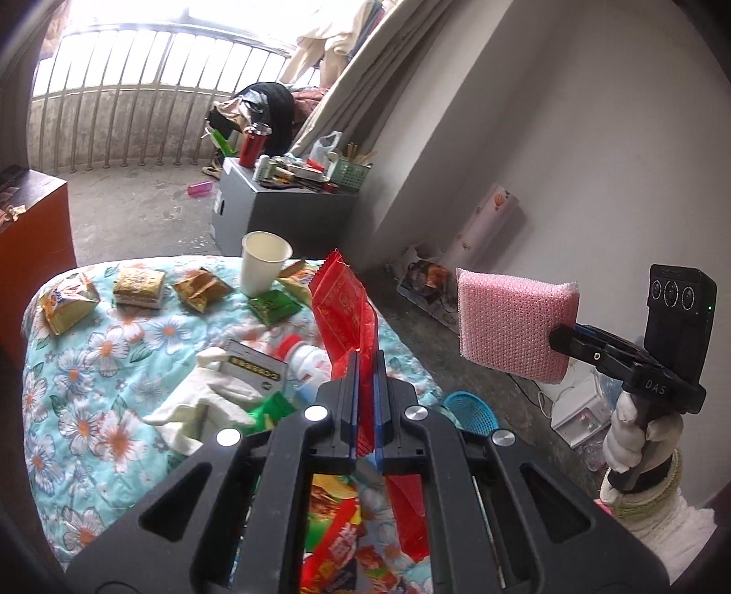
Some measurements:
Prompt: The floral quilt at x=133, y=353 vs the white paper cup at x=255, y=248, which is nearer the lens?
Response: The floral quilt, I think.

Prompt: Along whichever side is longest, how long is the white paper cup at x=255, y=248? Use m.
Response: It comes to about 0.089 metres.

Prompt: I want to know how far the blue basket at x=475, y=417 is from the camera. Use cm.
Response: Somewhere near 87.8 centimetres.

